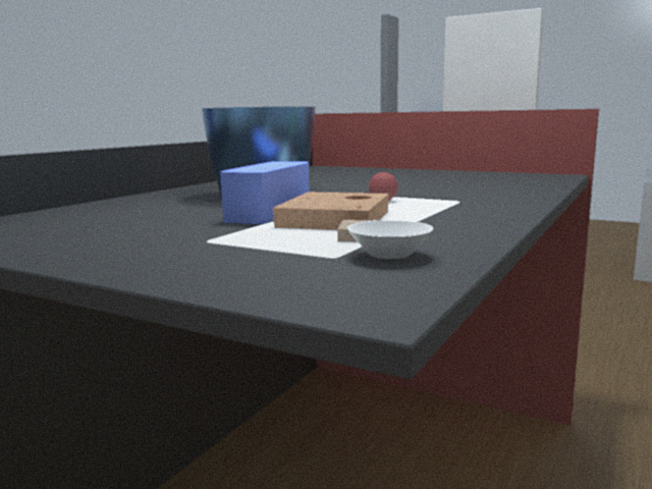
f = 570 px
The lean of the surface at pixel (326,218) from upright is 0°.
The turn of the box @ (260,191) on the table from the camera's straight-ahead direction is 20°.
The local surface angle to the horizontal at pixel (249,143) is 82°.
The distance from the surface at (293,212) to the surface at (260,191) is 7.7 cm.
